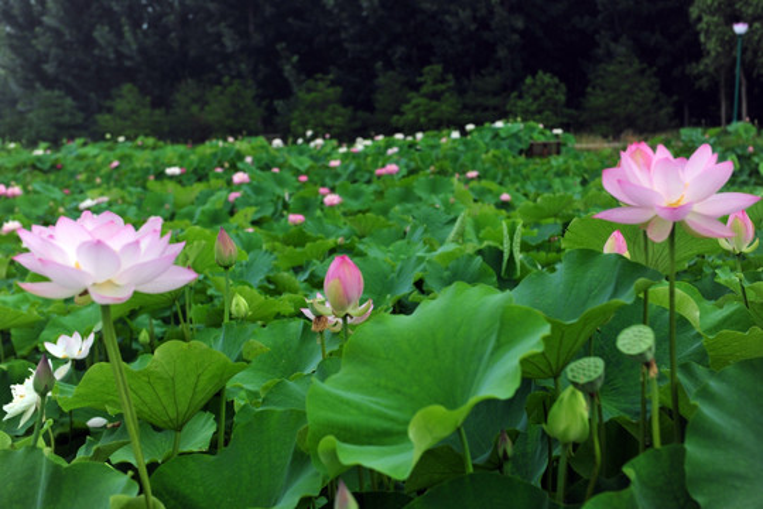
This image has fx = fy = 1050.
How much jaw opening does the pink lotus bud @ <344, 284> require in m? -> 0.07
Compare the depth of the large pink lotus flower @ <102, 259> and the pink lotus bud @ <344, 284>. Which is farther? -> pink lotus bud
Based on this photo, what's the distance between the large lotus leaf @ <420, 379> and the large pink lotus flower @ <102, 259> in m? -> 0.47
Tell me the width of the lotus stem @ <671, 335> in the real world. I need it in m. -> 0.01
